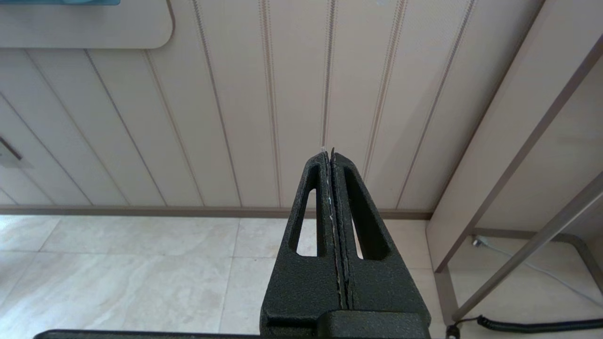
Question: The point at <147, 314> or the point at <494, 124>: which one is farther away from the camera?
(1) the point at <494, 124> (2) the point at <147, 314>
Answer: (2)

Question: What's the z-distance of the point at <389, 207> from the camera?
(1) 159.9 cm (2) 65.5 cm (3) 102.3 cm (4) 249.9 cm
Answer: (3)

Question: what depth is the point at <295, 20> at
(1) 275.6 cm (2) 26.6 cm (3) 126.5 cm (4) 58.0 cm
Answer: (4)

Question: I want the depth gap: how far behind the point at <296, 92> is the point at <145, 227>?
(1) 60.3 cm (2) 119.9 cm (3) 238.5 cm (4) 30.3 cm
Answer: (4)

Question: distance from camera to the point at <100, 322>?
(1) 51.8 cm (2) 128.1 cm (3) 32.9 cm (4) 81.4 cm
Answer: (4)

